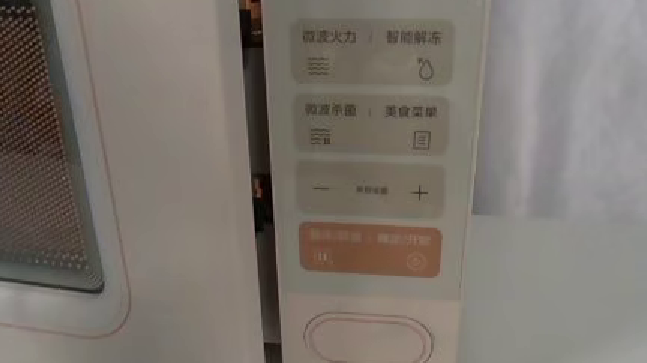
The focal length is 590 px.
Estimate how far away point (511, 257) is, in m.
0.424
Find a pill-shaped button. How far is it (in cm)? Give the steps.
Position in the image: (370, 342)
Opposite edges: (305, 336), (432, 344)
Apparent span = √((432 - 305)² + (344 - 336)²) = 127 px
Actual span ≈ 5.7 cm
Distance from the camera = focal length · actual span / apparent span = 590 · 5.7 / 127 = 26.5 cm
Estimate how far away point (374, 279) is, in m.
0.249
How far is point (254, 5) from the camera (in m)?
0.210
